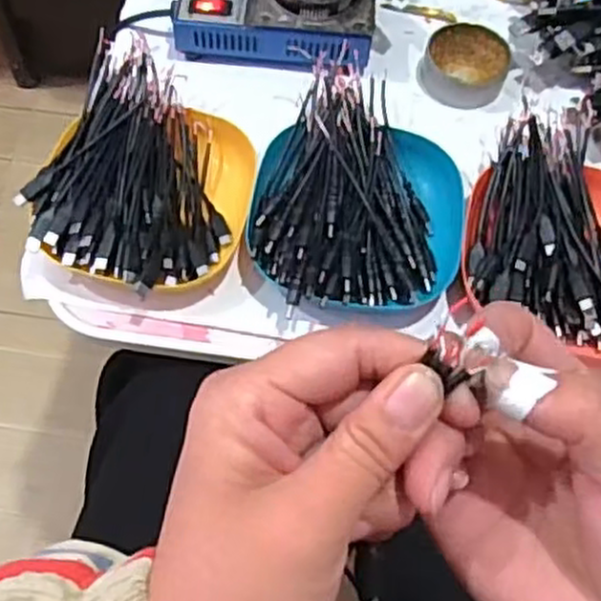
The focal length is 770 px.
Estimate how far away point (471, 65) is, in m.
0.585
